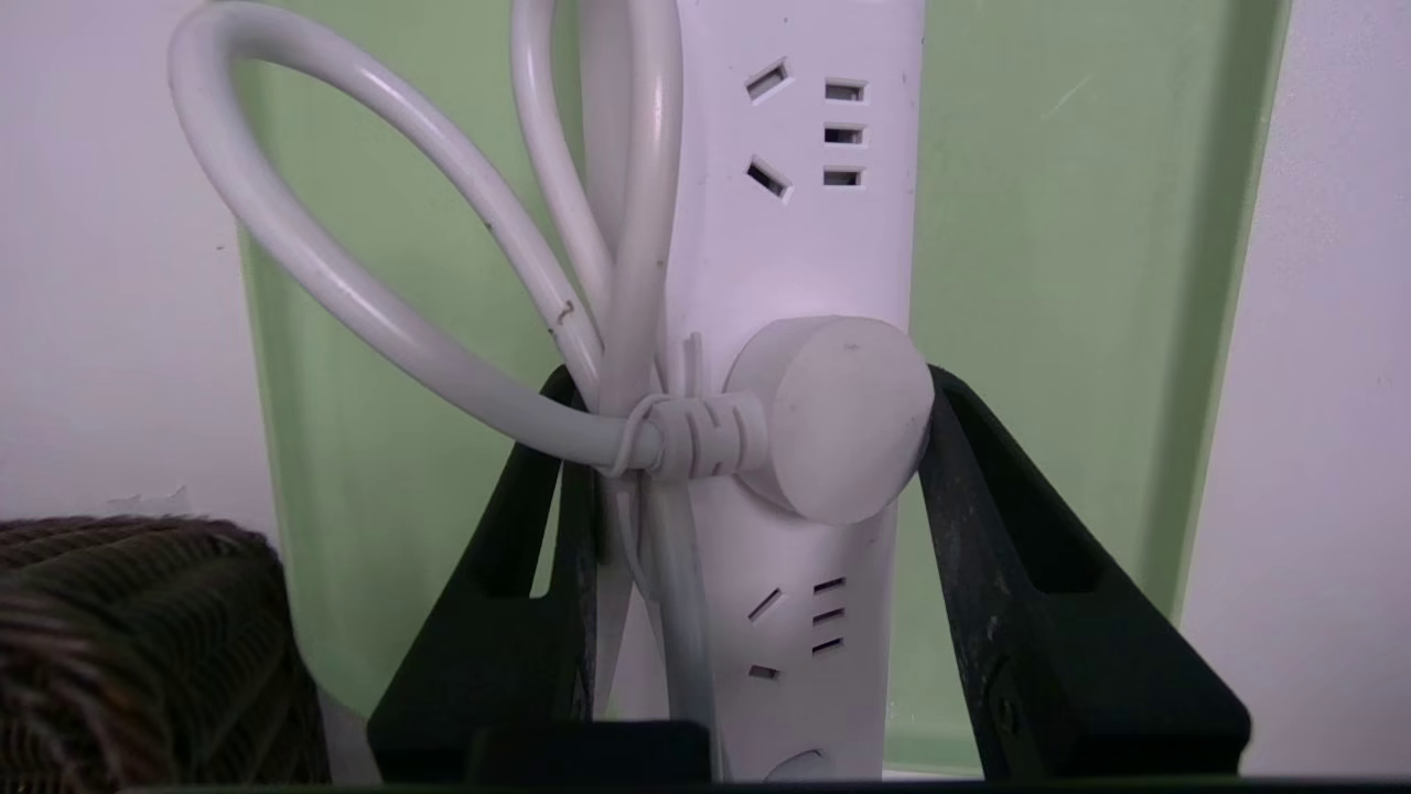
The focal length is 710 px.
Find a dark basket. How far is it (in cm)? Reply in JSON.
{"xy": [159, 696], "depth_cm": 14.5}
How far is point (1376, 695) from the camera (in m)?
0.21
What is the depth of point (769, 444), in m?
0.11
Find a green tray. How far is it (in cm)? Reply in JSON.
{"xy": [1095, 97], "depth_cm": 18.0}
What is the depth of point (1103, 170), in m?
0.18
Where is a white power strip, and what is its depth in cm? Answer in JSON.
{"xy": [790, 246], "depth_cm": 11.7}
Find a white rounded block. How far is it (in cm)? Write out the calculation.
Pixel: (835, 373)
Opposite edges: (830, 317), (830, 523)
Apparent size = 523 - 317 = 206 px
Actual size ≈ 3.3 cm
Depth = focal length · actual size / apparent size = 710 · 3.3 / 206 = 11.4 cm
